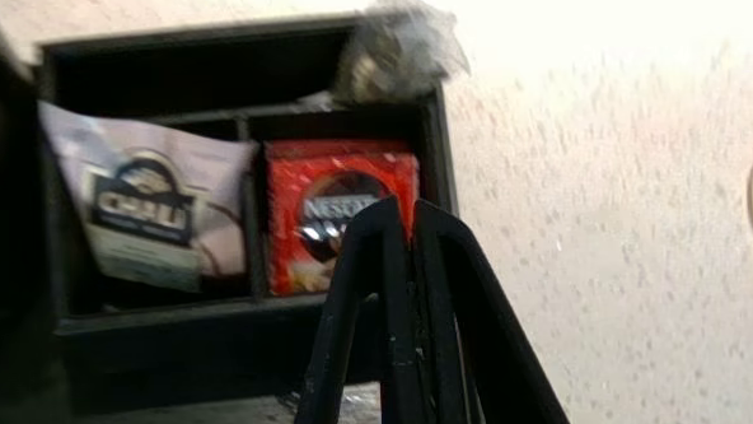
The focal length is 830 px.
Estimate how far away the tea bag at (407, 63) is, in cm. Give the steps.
True size ≈ 4.2 cm
Opposite edges: (351, 39), (446, 80)
Apparent size = √((446 − 351)² + (80 − 39)²) = 103 px
Distance = focal length × true size ÷ apparent size = 830 × 4.2 ÷ 103 = 33.8 cm
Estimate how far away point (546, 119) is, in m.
0.43
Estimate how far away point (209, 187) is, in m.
0.33
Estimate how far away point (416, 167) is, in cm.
35.7
